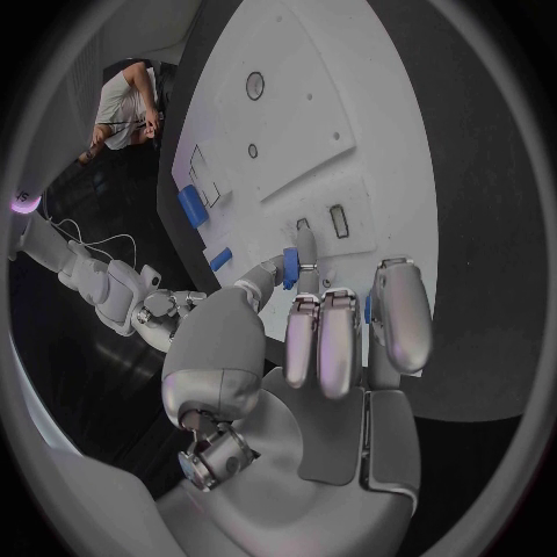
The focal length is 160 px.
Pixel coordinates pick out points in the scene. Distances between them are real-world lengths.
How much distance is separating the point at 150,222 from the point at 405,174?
4.852ft

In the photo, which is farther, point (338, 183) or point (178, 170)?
point (178, 170)

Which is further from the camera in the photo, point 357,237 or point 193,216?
point 193,216

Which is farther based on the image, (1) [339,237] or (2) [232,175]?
(2) [232,175]

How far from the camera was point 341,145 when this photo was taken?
0.092 m

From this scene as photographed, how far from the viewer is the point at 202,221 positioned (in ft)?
0.835

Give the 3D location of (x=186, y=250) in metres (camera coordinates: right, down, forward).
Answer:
(-0.326, -0.082, 0.486)

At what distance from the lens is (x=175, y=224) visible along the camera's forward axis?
1.443ft

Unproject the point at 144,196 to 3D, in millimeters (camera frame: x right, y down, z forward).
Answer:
(-1078, -526, 909)

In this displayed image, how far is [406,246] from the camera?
103mm

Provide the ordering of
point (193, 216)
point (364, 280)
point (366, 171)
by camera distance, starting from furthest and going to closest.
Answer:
1. point (193, 216)
2. point (364, 280)
3. point (366, 171)

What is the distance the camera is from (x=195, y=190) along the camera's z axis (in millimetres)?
236

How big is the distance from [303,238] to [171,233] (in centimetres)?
61.9

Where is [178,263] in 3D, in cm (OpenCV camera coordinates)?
(-84.7, -10.5, 114.3)

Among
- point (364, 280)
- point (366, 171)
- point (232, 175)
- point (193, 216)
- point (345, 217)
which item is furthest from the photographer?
point (193, 216)

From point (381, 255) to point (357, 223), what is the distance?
0.033 meters

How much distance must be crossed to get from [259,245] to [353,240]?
12.9 cm

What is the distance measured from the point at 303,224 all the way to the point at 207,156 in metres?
0.144

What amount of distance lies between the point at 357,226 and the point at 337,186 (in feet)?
0.100

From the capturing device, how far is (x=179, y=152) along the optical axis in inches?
8.81

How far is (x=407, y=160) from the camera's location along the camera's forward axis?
75 millimetres

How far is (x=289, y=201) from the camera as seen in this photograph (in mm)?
151

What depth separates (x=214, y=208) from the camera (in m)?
0.240
